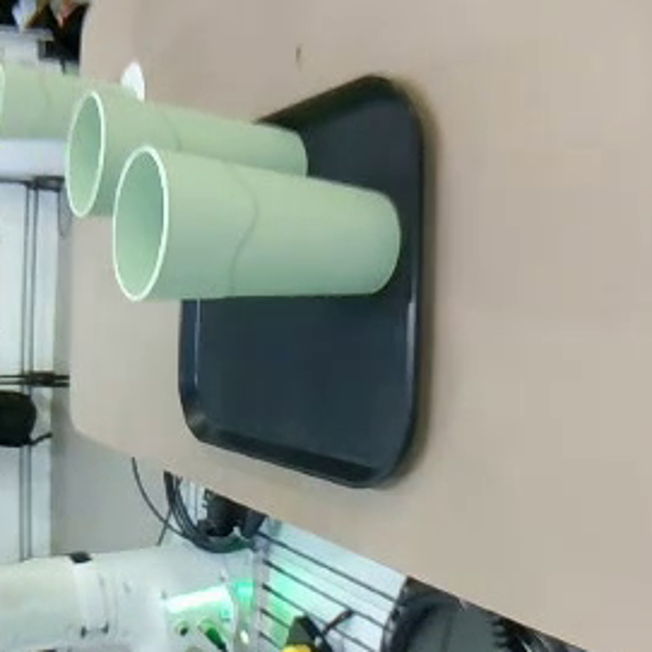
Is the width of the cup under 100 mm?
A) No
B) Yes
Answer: B
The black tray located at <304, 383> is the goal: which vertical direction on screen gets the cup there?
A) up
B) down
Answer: B
